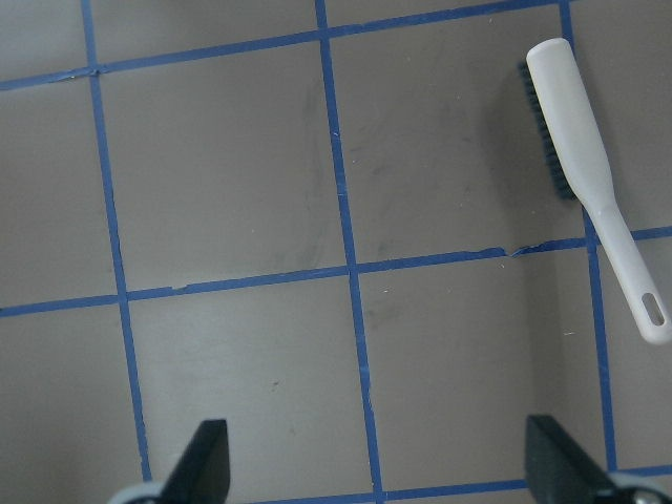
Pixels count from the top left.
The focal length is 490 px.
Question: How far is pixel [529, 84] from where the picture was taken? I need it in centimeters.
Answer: 47.4 cm.

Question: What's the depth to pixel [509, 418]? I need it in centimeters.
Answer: 49.5 cm.

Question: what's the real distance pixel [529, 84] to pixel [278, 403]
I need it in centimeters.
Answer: 41.0 cm.

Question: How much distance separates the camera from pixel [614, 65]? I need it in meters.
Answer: 0.469 m.

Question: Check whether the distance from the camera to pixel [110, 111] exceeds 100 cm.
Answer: No.

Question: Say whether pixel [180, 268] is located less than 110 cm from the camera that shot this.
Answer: Yes.

